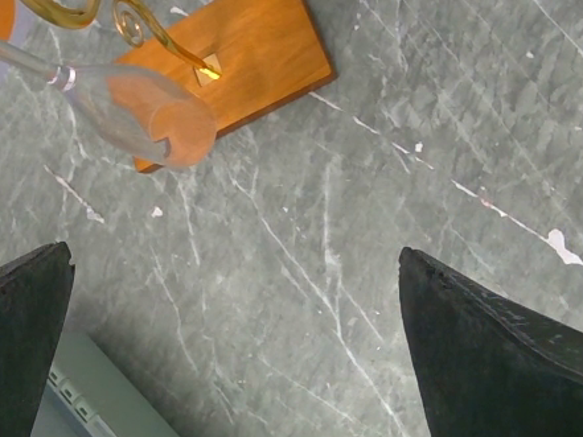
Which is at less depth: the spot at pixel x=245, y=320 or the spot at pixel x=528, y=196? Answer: the spot at pixel x=528, y=196
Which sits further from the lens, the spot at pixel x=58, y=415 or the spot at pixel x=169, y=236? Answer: the spot at pixel x=169, y=236
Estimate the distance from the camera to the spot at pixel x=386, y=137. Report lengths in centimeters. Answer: 49.2 centimetres
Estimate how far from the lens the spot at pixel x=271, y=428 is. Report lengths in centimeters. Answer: 51.8 centimetres
